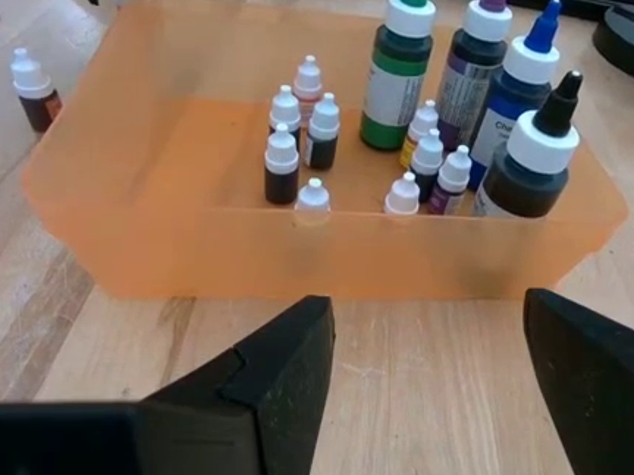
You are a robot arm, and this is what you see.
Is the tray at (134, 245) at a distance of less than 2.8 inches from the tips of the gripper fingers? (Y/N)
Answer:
N
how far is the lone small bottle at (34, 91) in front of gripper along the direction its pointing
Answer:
Roughly 177 millimetres
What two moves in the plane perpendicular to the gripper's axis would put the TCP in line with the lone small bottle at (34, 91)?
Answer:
Left by 207 millimetres, up by 34 millimetres
